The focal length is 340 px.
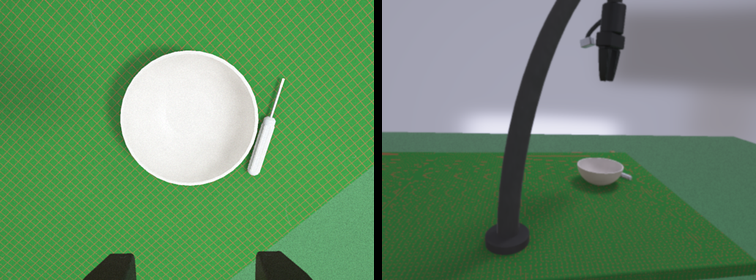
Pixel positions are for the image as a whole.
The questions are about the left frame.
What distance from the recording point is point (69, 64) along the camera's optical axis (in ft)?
1.37

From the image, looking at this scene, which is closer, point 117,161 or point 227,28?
point 227,28

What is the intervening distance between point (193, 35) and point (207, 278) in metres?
0.34

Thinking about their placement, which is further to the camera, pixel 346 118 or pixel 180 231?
pixel 180 231

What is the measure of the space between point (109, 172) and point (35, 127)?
11.0cm

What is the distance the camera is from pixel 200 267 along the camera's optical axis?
488 millimetres

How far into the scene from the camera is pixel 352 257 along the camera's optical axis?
1.50 metres

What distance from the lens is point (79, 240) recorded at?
18.90 inches

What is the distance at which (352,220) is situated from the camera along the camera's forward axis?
1456 mm

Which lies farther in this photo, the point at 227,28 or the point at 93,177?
the point at 93,177

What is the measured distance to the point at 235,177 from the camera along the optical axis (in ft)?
1.48

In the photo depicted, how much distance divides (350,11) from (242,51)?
13.0cm

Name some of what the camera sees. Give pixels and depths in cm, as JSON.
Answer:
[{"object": "screwdriver", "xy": [264, 139], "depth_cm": 42.1}, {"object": "bowl", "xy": [189, 118], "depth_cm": 42.7}]

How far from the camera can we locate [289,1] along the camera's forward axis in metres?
0.39

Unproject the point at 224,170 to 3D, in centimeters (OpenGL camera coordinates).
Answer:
(4.3, -3.5, -39.2)

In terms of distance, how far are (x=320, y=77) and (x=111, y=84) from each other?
25.6 cm

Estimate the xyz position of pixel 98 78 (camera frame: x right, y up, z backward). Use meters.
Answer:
(-0.109, 0.076, -0.420)

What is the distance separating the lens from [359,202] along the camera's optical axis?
1.43 m
